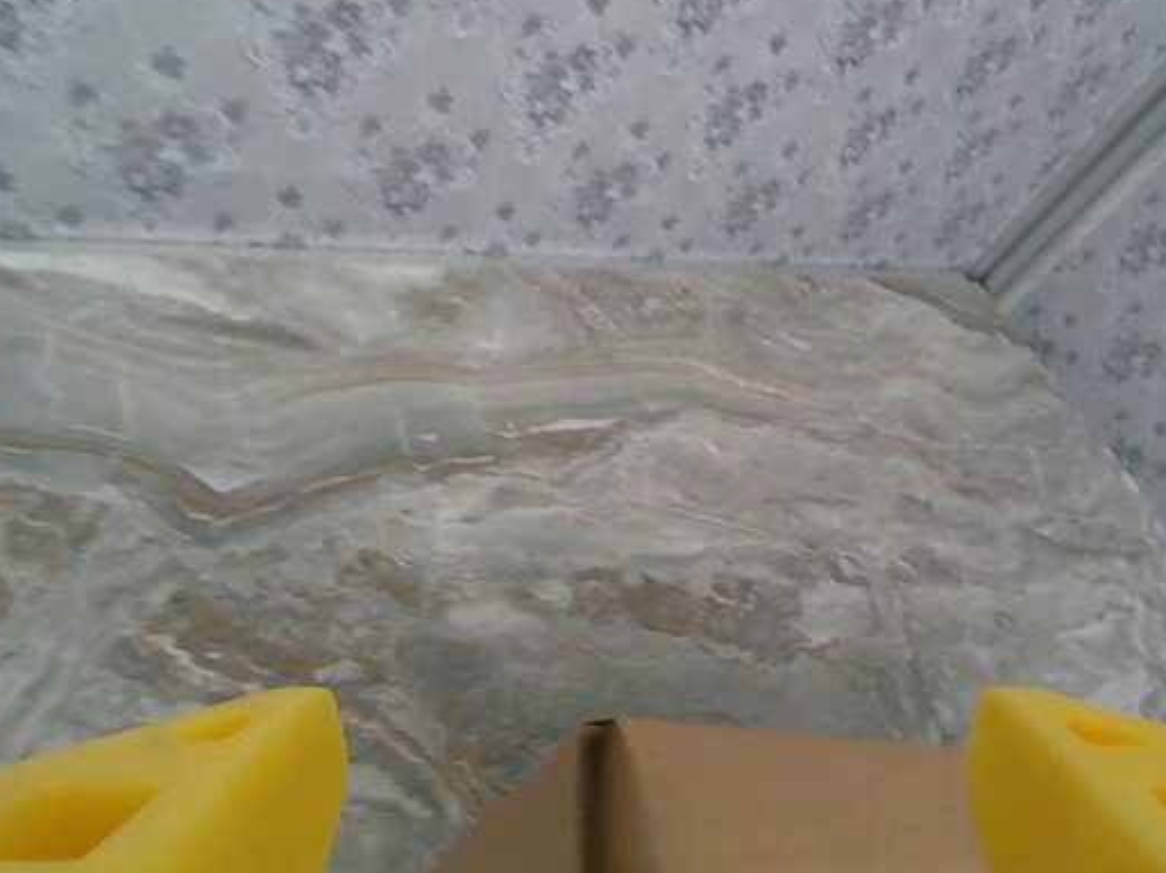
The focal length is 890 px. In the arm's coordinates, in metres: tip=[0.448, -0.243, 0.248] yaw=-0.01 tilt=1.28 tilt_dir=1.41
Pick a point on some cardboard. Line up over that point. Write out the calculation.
Cardboard: pixel (658, 833)
Where the gripper would land: below the picture
Offset right in the picture ≈ 0.029 m
Offset up in the picture ≈ 0.014 m
Picture right, in the arm's axes = (cos(yaw), sin(yaw)) = (cos(-0.01), sin(-0.01)) = (1.000, -0.010)
Picture up, in the arm's axes = (-sin(yaw), cos(yaw)) = (0.010, 1.000)
Move = offset right · picture right + offset up · picture up = 0.029 · (1.000, -0.010) + 0.014 · (0.010, 1.000) = (0.029, 0.014) m
Goal = tip + move = (0.448, -0.243) + (0.029, 0.014) = (0.477, -0.229) m
Length of the move = √(0.029² + 0.014²) = 0.032 m
Already lined up (within 0.02 m)? 0.032 ≥ 0.02, so no
